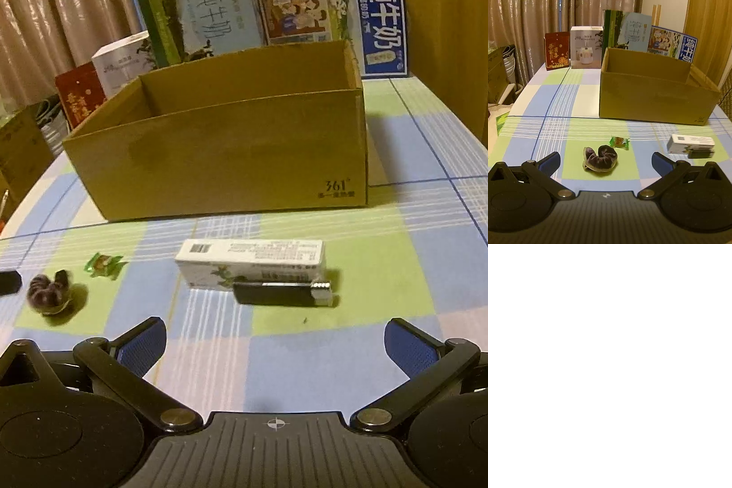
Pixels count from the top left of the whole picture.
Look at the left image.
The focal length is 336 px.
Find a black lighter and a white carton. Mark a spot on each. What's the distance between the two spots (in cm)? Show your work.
Black lighter: at (283, 293), depth ≈ 26.3 cm
White carton: at (252, 263), depth ≈ 26.3 cm
Gap in the image plane ≈ 3.4 cm
Depth gap = 26.3 - 26.3 = 0.0 cm
Straight-line distance = √(gap in the image plane² + depth gap²) = √(3.4² + 0.0²) = 3.4 cm
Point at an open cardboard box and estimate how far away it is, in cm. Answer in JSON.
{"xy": [227, 159], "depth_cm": 31.5}
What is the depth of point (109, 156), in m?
0.328
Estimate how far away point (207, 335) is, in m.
0.263
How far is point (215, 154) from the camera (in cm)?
31.4
